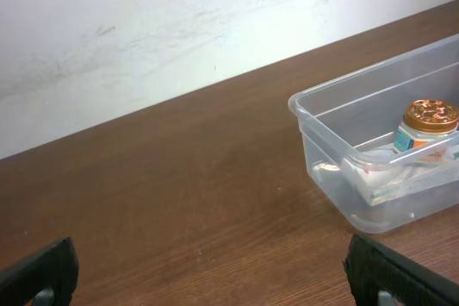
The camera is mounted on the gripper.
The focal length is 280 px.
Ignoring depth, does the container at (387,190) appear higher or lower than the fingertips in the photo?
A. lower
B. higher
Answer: B.
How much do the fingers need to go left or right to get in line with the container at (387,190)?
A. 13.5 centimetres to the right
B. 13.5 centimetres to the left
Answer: A.
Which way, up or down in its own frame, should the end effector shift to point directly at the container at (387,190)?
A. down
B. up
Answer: A.
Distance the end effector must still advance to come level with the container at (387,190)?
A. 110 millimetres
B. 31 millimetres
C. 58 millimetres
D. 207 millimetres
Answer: A.
